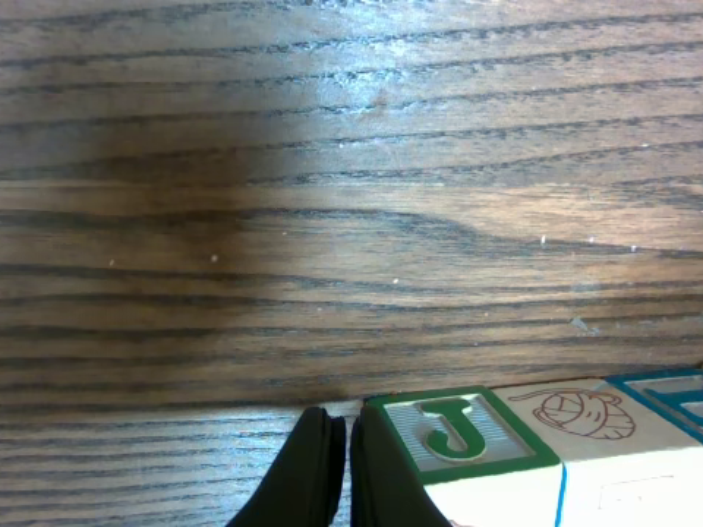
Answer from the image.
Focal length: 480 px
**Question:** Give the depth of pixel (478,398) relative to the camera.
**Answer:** approximately 10.8 cm

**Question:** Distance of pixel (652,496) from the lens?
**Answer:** approximately 9.1 cm

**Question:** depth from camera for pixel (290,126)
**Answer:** approximately 9.0 cm

